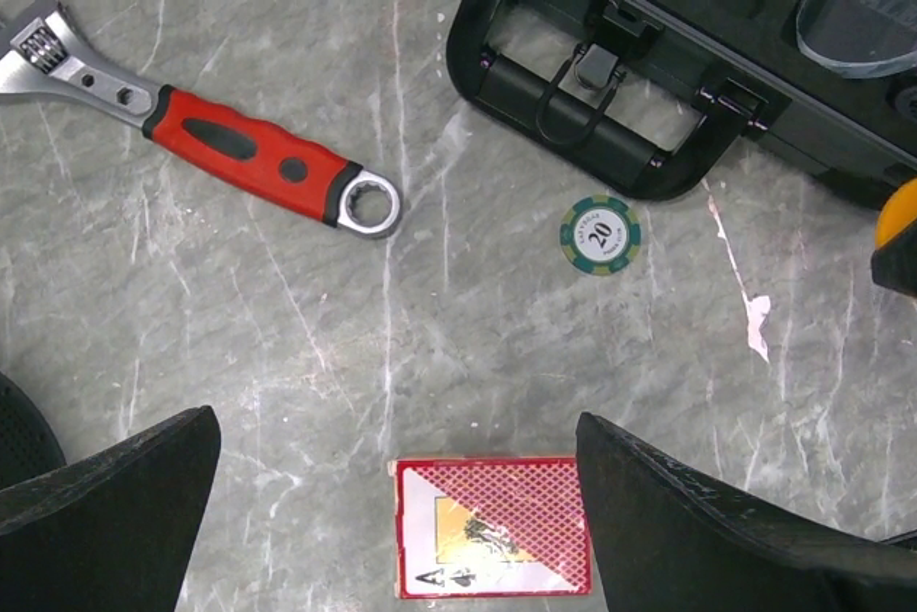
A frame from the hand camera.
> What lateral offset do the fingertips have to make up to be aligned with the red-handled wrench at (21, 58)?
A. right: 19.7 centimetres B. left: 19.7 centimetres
B
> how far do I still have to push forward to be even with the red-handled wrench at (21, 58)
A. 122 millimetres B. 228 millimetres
B
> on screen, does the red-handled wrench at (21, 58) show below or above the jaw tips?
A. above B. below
A
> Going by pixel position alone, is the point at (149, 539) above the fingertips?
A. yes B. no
B
